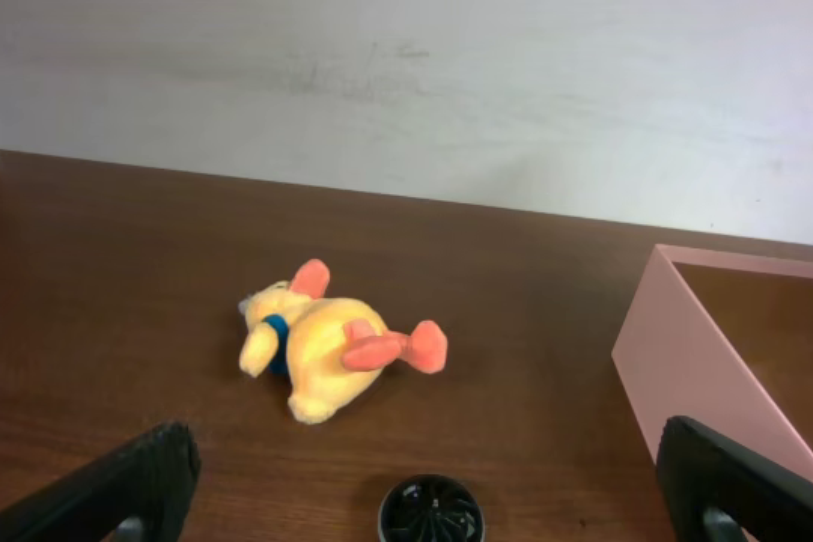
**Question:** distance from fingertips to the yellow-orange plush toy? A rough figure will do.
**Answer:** 8 inches.

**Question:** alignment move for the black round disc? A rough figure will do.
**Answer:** 0 inches to the right, 5 inches down.

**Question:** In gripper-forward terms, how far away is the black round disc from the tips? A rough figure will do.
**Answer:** 4 inches.

